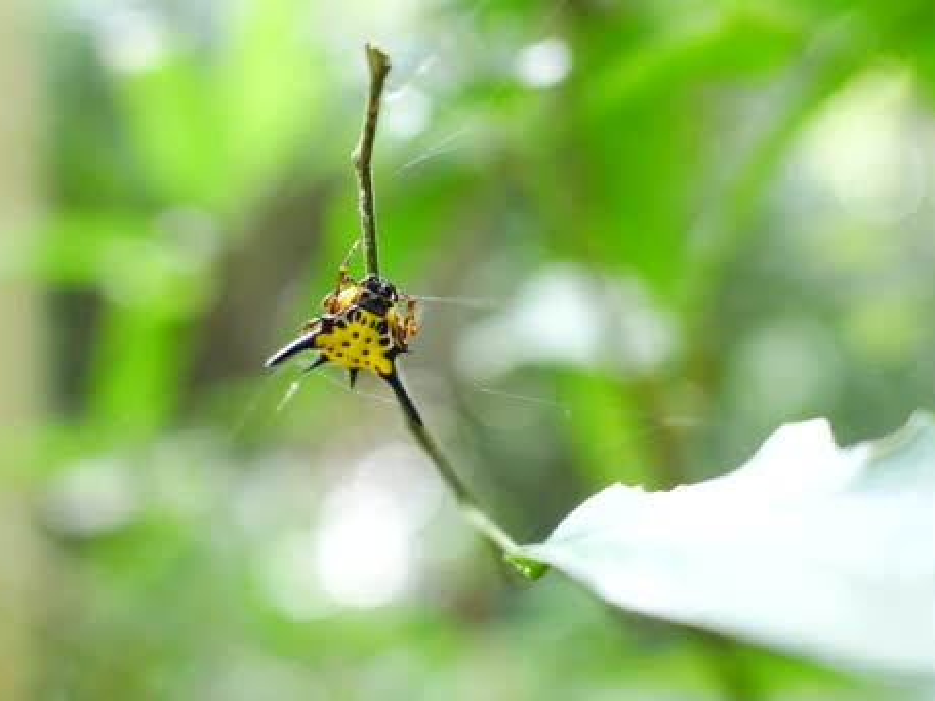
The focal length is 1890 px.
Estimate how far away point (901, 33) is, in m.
0.18
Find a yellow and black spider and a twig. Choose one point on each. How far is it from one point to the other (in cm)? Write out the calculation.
Yellow and black spider: at (359, 333), depth ≈ 14.0 cm
Twig: at (372, 265), depth ≈ 13.5 cm
Difference across the image ≈ 0.5 cm
Depth difference = 14.0 − 13.5 = 0.5 cm
Distance = √(difference across the image² + depth difference²) = √(0.5² + 0.5²) = 0.7 cm
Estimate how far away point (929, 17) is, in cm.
18.4
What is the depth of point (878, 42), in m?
0.19
